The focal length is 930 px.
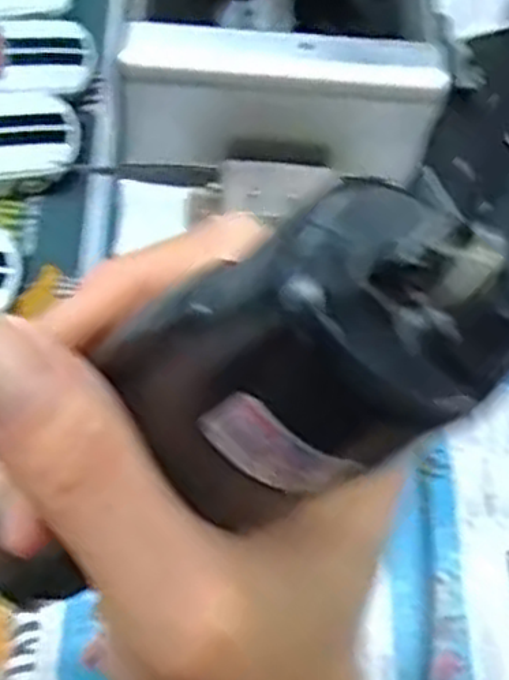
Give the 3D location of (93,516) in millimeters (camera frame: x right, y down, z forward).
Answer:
(-26, 28, 152)

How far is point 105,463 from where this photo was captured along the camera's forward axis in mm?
153

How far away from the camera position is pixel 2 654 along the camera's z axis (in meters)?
0.380

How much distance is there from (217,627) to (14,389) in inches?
1.98

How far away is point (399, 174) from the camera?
1.257 feet

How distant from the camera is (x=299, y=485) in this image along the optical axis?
0.145m

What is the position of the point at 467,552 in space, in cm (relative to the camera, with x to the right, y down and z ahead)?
(8.9, 8.9, 41.6)

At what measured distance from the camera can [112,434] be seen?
0.509 feet

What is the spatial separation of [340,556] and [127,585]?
4.4 cm

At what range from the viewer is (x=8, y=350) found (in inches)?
6.00

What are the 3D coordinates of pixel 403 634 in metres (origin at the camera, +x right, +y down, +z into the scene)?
(0.060, 0.119, 0.403)

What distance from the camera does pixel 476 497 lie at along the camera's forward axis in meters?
0.426

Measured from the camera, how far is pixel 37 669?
0.379 meters

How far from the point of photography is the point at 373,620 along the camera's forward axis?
40.9cm
